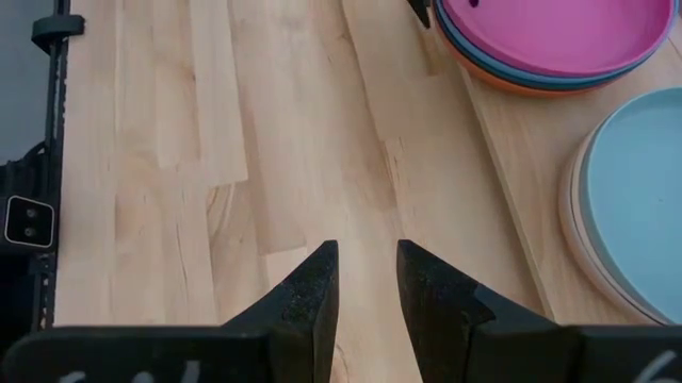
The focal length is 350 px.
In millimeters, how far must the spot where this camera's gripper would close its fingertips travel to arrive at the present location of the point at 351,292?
212

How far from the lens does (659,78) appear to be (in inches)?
12.47

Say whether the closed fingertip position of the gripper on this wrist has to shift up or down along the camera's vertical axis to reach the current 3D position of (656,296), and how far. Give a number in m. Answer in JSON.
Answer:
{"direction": "down", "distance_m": 0.049}

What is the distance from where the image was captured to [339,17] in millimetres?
406

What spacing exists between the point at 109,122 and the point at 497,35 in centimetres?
39.5

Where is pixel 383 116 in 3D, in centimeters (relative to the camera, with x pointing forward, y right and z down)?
(36.3, 4.7, -8.2)

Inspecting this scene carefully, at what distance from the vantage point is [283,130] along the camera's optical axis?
362mm

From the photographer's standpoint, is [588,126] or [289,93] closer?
[588,126]

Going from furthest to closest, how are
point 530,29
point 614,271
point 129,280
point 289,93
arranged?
point 289,93, point 129,280, point 530,29, point 614,271

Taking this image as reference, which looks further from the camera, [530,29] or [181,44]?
[181,44]

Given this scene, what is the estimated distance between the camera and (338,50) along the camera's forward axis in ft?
1.284

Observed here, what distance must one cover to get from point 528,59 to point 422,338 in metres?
0.267

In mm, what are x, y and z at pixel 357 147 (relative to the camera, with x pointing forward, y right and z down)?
(353, 19, -48)

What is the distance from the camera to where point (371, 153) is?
0.350 meters

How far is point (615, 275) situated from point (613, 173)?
0.259ft

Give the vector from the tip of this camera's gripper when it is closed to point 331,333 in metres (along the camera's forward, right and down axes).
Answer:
(-0.021, -0.012, 0.017)

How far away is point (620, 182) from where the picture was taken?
25.7 cm

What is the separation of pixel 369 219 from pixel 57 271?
301mm

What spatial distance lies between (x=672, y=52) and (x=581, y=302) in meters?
0.264

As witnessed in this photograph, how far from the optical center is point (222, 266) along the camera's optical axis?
1.052ft

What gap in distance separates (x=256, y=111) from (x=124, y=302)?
224 mm

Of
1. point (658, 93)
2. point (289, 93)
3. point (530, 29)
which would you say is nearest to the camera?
point (658, 93)

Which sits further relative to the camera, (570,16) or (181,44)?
(181,44)

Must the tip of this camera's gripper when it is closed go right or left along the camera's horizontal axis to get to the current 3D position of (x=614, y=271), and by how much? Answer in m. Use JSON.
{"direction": "right", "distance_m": 0.171}

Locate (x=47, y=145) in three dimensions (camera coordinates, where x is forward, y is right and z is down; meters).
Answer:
(0.366, -0.312, -0.053)

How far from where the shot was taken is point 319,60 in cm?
38.8

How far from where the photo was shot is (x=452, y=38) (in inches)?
11.35
